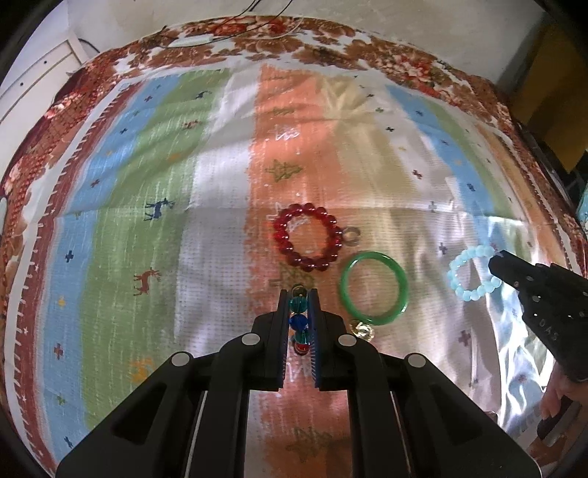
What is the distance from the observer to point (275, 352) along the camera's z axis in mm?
74

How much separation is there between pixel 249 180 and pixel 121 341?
8.47 inches

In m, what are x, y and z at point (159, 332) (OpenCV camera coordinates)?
(-0.119, 0.077, 0.156)

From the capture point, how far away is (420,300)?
0.675 feet

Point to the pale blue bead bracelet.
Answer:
[474, 274]

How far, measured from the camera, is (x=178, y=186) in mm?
224

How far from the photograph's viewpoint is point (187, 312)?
6.67 inches

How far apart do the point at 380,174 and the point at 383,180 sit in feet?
0.035

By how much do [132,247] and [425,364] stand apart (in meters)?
0.249

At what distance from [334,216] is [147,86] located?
1.663ft

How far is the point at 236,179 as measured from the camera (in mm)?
241

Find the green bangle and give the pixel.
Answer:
[374,288]

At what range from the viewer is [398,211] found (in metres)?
0.250

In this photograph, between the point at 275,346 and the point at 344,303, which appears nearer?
the point at 275,346

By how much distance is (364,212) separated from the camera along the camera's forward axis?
0.798ft

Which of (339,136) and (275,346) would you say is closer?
(275,346)

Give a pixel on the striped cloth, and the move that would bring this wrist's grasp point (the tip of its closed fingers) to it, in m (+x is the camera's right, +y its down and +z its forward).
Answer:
[221, 228], offset (-0.075, -0.049, 0.081)

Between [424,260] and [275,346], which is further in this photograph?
[424,260]

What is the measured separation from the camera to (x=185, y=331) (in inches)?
6.38

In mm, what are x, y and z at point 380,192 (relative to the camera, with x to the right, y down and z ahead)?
(101, -61, 259)
